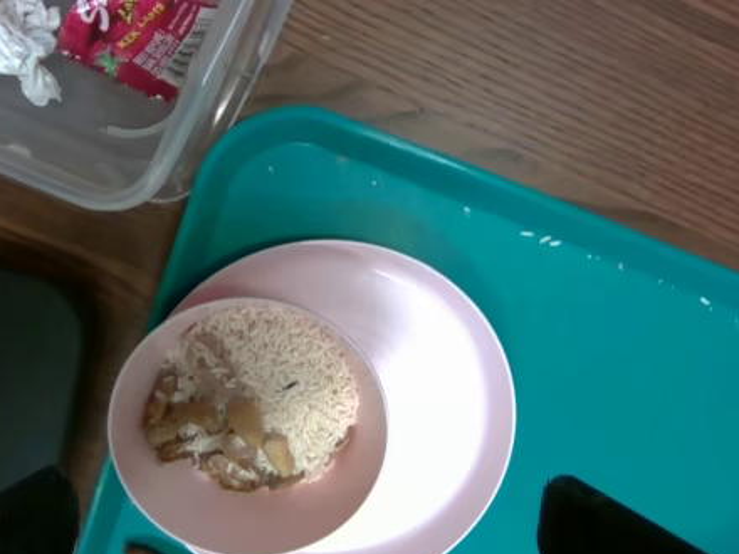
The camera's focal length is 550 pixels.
- Hit the teal serving tray seen at (x=681, y=363) from its left side, as seen in the image: would it move toward the picture's middle?
- No
- Want the teal serving tray seen at (x=681, y=363) closer to the image centre? Push it from which side, left or right?
- Right
